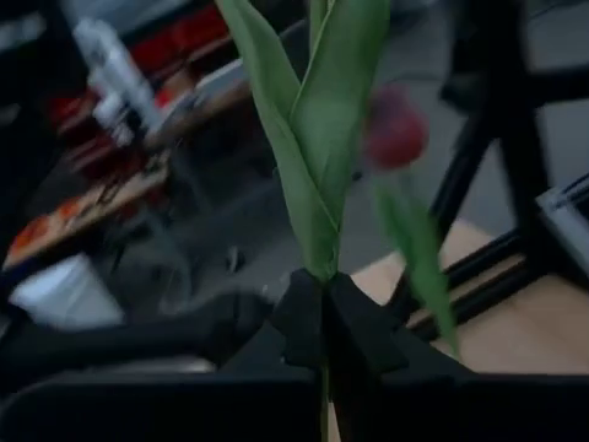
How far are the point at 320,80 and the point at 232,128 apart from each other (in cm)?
343.6

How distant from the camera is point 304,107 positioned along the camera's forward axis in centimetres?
10.9

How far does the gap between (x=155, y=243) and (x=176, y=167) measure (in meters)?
1.024

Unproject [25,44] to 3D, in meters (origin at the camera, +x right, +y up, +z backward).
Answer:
(-0.147, 0.096, -0.216)

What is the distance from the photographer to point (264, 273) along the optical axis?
239.6cm

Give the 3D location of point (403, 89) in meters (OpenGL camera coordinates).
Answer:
(1.122, 1.362, -4.105)

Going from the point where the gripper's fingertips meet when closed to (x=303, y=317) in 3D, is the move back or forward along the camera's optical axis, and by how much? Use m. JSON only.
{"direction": "back", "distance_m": 0.033}

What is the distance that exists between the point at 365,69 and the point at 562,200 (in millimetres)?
398

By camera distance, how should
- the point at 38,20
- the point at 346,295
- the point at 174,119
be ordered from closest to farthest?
1. the point at 346,295
2. the point at 38,20
3. the point at 174,119

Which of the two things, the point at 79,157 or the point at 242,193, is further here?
the point at 79,157

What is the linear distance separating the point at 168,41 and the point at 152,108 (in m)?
1.670

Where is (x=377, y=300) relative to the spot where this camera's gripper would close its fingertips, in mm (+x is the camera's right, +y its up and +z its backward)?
(104, -89, -438)

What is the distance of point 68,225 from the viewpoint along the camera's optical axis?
2286mm

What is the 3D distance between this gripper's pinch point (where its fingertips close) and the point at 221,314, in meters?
0.311

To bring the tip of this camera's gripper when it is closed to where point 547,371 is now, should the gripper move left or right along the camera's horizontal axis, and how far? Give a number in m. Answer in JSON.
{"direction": "right", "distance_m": 0.227}

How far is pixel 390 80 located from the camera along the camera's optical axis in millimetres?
4460

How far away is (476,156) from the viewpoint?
0.380 m

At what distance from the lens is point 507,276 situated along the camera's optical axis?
46.5cm

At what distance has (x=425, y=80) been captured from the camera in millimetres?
3977

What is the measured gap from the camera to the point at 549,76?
37.1 centimetres

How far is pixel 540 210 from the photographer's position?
0.419 meters

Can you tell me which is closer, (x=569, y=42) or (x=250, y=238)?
(x=250, y=238)

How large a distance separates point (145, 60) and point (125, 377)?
12.964 feet

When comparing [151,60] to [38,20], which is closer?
[38,20]

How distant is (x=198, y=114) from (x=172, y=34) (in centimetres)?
178.0

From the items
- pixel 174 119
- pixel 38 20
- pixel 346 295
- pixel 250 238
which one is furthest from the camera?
pixel 250 238

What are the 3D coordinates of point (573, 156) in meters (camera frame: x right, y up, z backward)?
(1.429, 0.329, -2.016)
